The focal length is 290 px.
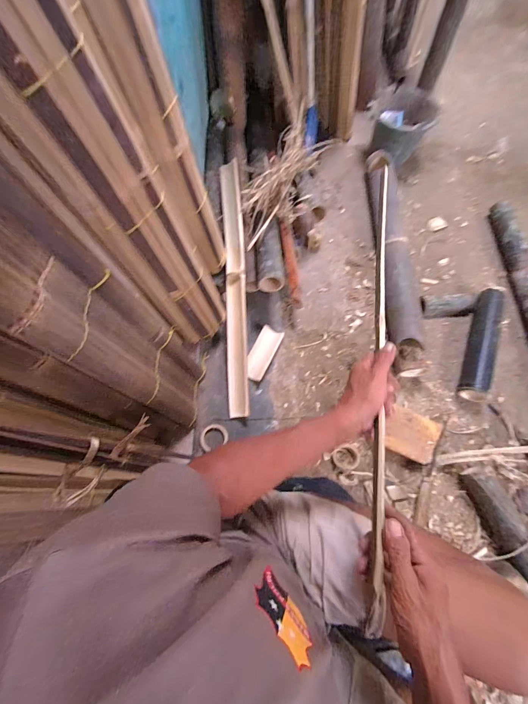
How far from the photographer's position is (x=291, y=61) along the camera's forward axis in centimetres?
91.3

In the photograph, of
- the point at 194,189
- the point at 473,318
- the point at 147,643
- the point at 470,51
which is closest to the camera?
the point at 147,643

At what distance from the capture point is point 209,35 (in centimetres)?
85.4

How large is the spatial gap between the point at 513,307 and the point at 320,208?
68.1 centimetres

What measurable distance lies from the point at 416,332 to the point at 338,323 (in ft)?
0.71

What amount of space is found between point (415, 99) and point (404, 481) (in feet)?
4.32

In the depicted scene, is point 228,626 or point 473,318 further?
point 473,318

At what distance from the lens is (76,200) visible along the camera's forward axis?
38.7cm

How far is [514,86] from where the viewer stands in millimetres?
1397

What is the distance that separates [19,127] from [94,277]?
17.9cm

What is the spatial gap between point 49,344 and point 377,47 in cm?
151.4

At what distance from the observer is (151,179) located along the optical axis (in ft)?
1.41

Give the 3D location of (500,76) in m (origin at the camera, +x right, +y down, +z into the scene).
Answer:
(1.170, -1.361, 1.422)

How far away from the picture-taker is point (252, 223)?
0.82m

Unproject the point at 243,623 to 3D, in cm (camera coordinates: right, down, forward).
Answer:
(-1.2, 15.8, 16.7)

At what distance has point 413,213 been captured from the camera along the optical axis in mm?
1064

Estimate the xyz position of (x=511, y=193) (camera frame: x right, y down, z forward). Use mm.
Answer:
(954, -612, 1112)

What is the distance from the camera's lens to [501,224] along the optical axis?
1.00 meters

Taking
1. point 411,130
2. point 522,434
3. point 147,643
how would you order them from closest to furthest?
1. point 147,643
2. point 522,434
3. point 411,130

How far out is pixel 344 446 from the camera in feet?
2.47

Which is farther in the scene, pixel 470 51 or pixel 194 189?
pixel 470 51

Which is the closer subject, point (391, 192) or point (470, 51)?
point (391, 192)

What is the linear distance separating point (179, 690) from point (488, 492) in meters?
0.82
